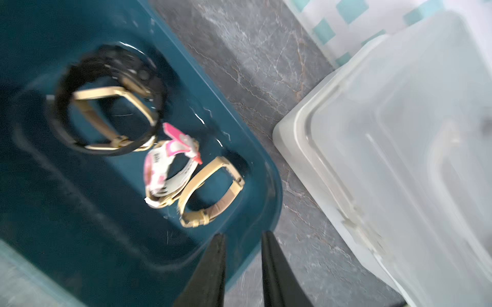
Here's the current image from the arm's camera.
jaw tips to the beige strapped watch at (193, 219) forward along the gripper's pointing direction: 66 mm
sideways move to the beige strapped watch at (193, 219): left: 51 mm
